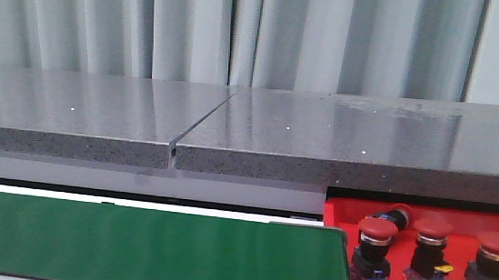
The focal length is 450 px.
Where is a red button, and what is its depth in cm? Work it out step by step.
Position in the image: (376, 228)
Edges: (358, 225), (397, 231)
Size in the image = √((397 - 358)² + (231 - 225)²) = 39 px
Real size ≈ 3.8 cm
Depth = focal length · real size / size in the image = 450 · 3.8 / 39 = 43.8 cm
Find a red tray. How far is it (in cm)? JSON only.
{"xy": [342, 211], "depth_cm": 63.0}
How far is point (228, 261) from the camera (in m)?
0.390
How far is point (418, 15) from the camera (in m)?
1.096
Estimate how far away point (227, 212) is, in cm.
66.2
